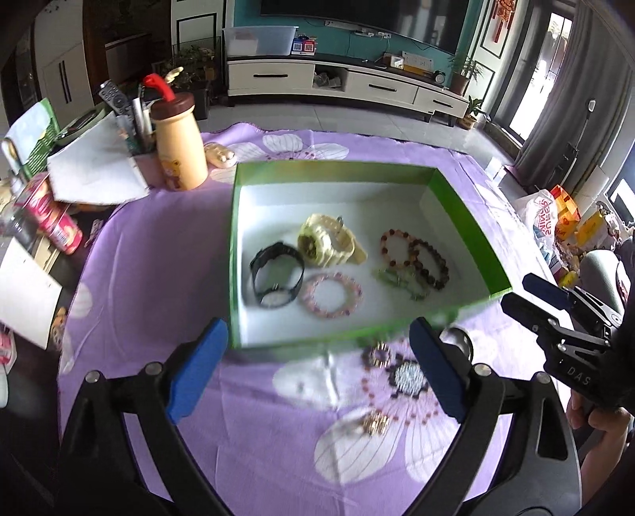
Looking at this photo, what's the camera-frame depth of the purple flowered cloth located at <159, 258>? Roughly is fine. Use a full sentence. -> The range from the camera to the purple flowered cloth located at <159, 258> is 10 inches.
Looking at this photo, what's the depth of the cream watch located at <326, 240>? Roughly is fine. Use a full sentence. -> The range from the camera to the cream watch located at <326, 240> is 10 inches.
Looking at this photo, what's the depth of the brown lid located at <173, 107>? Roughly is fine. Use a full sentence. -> The range from the camera to the brown lid located at <173, 107> is 9 inches.
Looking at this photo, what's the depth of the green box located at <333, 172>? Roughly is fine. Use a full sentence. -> The range from the camera to the green box located at <333, 172> is 12 inches.
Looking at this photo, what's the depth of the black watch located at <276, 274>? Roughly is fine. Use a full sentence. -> The range from the camera to the black watch located at <276, 274> is 10 inches.
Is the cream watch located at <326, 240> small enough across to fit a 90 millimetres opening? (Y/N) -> Y.
